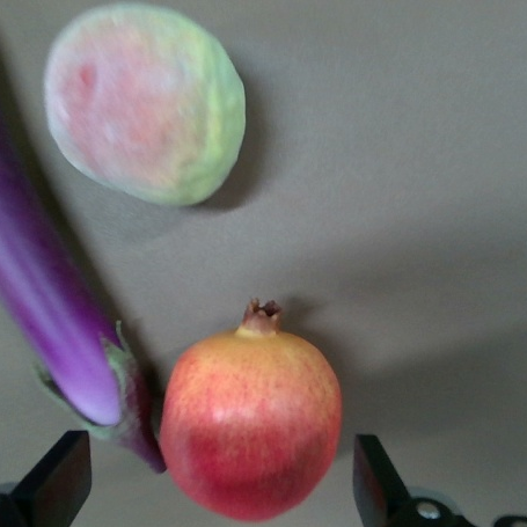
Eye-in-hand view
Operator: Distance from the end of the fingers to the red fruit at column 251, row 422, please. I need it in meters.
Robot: 0.015 m
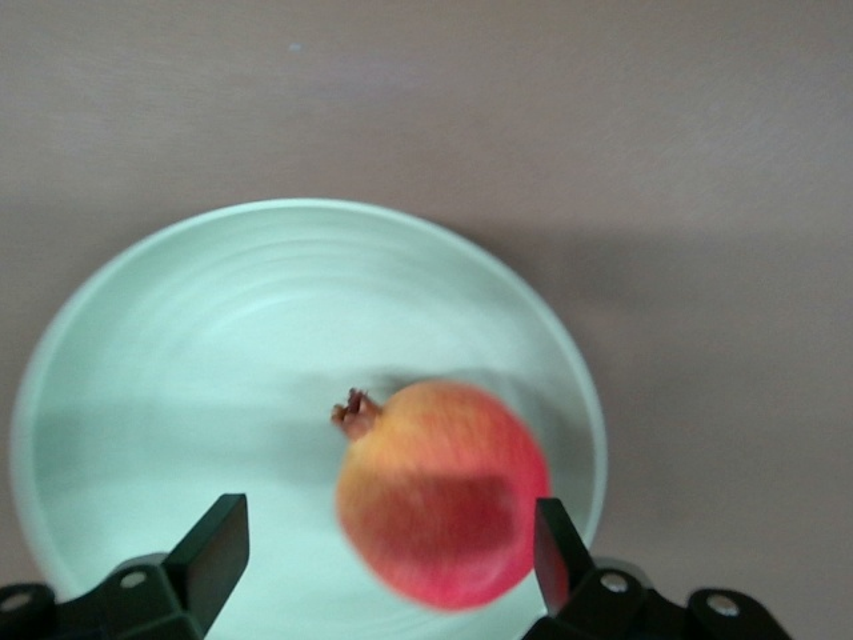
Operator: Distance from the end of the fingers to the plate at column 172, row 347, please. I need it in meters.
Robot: 0.111 m
